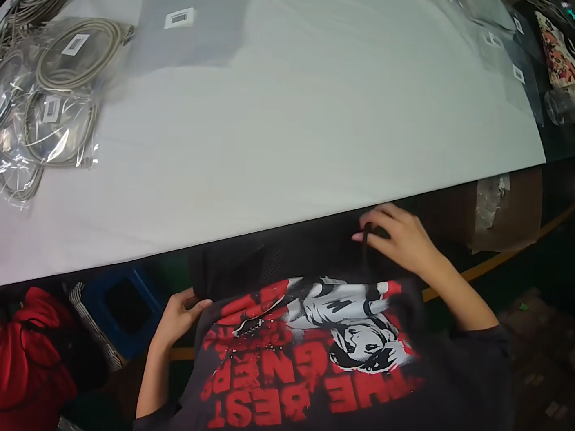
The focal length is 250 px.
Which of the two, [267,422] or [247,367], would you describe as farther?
[247,367]

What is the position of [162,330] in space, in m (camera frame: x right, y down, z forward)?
(-0.197, 0.182, 0.330)

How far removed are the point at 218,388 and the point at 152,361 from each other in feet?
0.58

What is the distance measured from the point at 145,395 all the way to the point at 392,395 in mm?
369

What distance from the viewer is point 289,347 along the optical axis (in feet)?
0.79

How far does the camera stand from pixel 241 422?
0.556 ft

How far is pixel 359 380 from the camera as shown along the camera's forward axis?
0.19m

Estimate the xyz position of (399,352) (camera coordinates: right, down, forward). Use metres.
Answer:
(0.116, 0.141, 0.212)

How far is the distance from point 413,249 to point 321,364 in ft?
0.58

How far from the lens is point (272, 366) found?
22.0cm

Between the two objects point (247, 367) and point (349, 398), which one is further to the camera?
point (247, 367)

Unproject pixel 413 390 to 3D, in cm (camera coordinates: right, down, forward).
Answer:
(11.6, 16.0, 16.6)

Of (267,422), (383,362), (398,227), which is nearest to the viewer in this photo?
(267,422)

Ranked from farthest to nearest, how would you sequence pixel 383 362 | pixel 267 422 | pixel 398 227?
pixel 398 227 → pixel 383 362 → pixel 267 422

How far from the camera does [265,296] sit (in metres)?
0.33

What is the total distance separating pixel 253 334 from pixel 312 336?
8.7cm

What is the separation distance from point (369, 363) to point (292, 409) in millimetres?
88

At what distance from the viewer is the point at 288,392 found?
19.6 cm

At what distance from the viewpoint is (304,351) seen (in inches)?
9.14

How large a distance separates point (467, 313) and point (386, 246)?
15.4 cm

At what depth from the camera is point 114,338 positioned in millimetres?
577

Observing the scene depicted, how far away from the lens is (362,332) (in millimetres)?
247

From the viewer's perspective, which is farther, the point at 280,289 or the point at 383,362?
the point at 280,289
